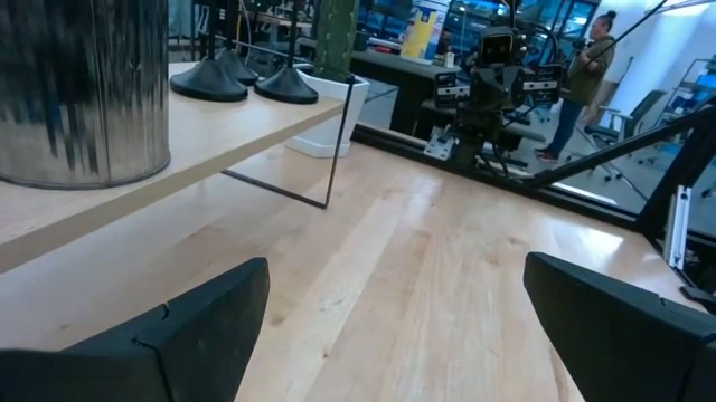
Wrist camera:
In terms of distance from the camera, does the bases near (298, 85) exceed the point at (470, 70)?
Nope
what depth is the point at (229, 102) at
Around 32.6 centimeters
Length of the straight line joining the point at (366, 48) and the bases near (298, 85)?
Around 89.9 centimeters
